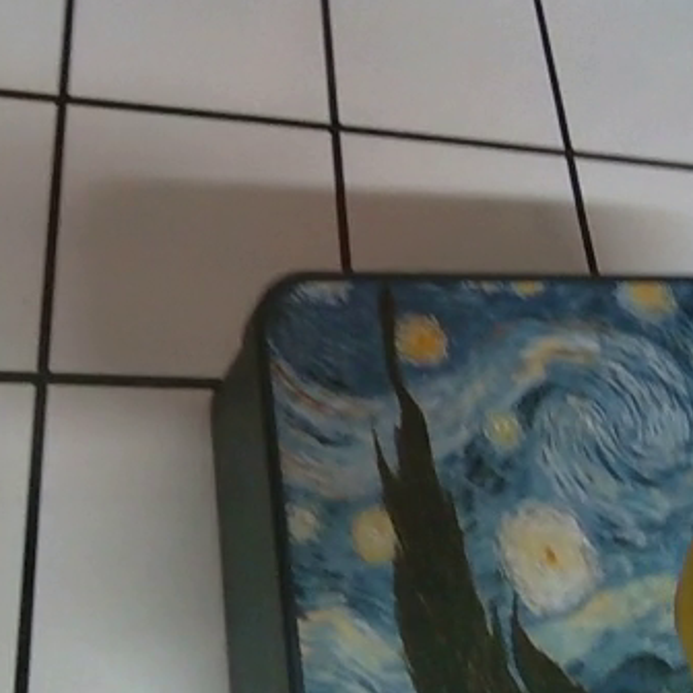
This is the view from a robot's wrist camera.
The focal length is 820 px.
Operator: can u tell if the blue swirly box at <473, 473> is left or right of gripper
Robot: right
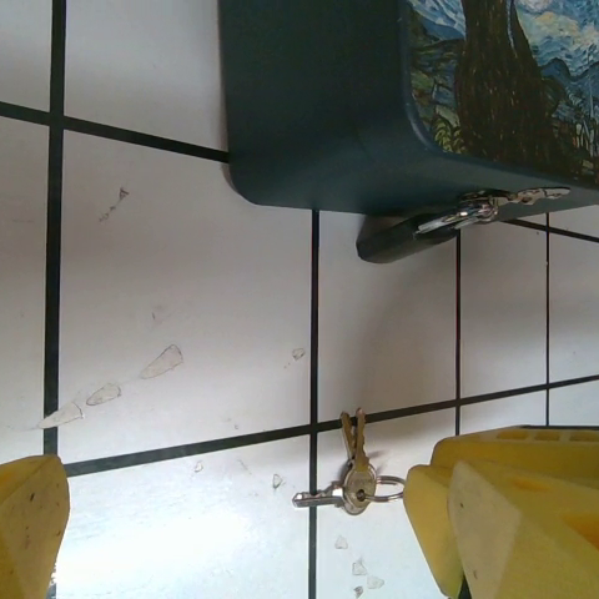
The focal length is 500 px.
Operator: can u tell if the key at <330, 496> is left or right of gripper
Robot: right
